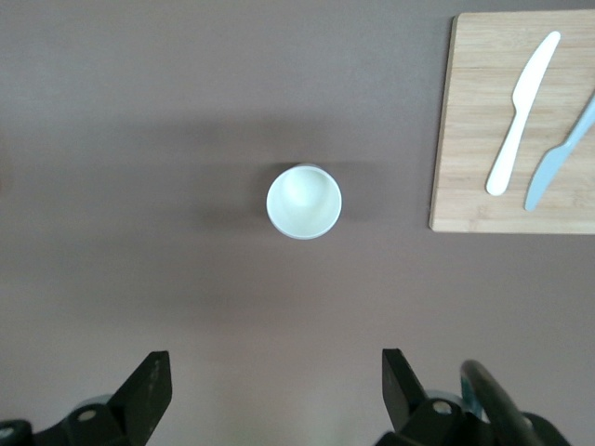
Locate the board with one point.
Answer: (474,129)
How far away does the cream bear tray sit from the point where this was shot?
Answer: no cream bear tray visible
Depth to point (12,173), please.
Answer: 455 mm
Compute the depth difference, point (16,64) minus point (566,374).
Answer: -102 mm
